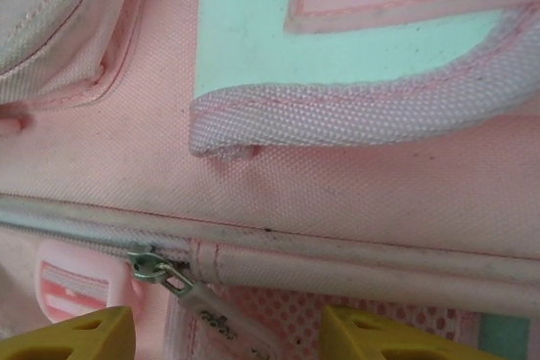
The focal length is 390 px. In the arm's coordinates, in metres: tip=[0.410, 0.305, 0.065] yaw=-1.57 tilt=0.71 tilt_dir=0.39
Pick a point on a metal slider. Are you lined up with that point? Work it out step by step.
Metal slider: pixel (148, 267)
Where the gripper would land, going straight down: (227, 323)
Offset right in the picture: about -0.018 m
Offset up in the picture: about 0.013 m
Picture right, in the arm's axes = (cos(yaw), sin(yaw)) = (cos(-1.57), sin(-1.57)) = (0.001, -1.000)
Picture up, in the arm's axes = (-sin(yaw), cos(yaw)) = (1.000, 0.001)
Move = offset right * picture right + offset up * picture up = -0.018 * (0.001, -1.000) + 0.013 * (1.000, 0.001) = (0.013, 0.018) m
Target = tip + move = (0.410, 0.305) + (0.013, 0.018) = (0.423, 0.323) m
Distance to move = sqrt(0.013^2 + 0.018^2) = 0.022 m
Lined up (within 0.02 m)? 0.022 >= 0.02, so no
